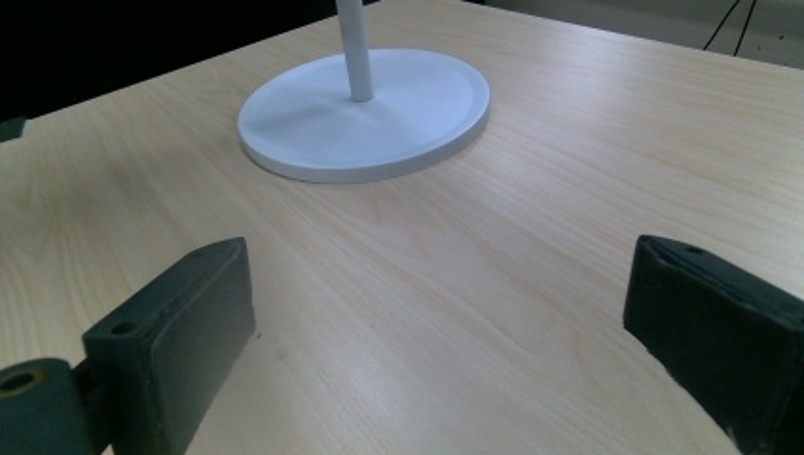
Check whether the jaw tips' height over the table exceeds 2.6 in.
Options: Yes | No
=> Yes
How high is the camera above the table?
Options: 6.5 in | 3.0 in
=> 6.5 in
